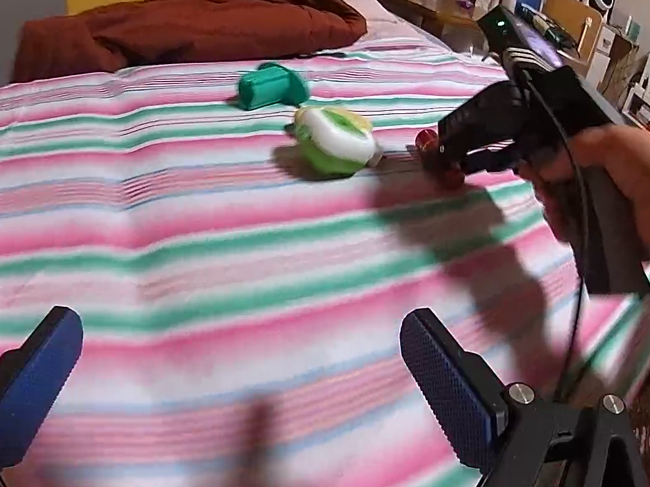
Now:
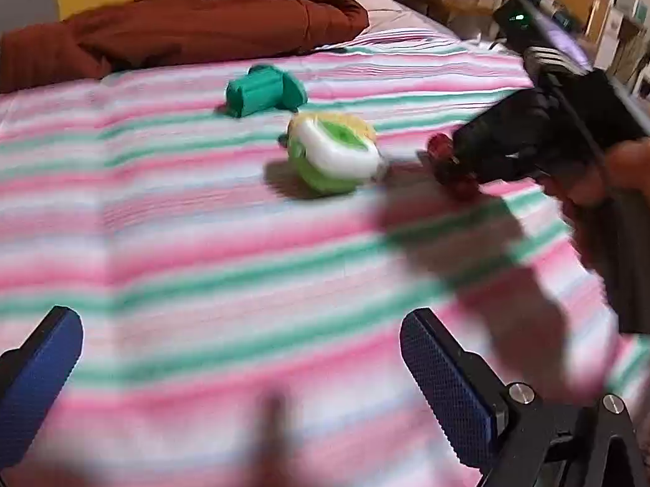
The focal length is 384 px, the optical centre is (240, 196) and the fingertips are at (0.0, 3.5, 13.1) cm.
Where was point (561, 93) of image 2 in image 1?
[532, 86]
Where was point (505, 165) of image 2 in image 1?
[487, 156]
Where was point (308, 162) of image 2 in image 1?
[314, 144]
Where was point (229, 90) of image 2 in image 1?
[240, 83]
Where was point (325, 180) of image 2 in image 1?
[328, 162]
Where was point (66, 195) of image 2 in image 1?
[87, 171]
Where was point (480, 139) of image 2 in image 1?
[462, 126]
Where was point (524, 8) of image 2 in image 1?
[505, 15]
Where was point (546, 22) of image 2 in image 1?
[524, 29]
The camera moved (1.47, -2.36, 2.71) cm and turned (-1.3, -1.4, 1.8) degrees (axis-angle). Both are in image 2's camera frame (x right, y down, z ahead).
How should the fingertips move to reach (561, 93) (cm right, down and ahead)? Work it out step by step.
In image 1: (532, 86)
Lens distortion: too large to triangulate
Estimated depth ≈ 14.0 cm
Right of the camera ≈ 16.5 cm
Down from the camera ≈ -5.3 cm
Offset = (right, down, depth) - fingertips = (16.5, -5.3, 14.0) - (0.0, 3.5, 13.1) = (16.5, -8.8, 0.9) cm
Between the fingers? no
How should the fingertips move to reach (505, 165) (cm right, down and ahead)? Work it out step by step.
In image 1: (487, 156)
Lens distortion: too large to triangulate
Estimated depth ≈ 24.5 cm
Right of the camera ≈ 20.5 cm
Down from the camera ≈ -2.4 cm
Offset = (right, down, depth) - fingertips = (20.5, -2.4, 24.5) - (0.0, 3.5, 13.1) = (20.5, -5.9, 11.4) cm
Between the fingers? no
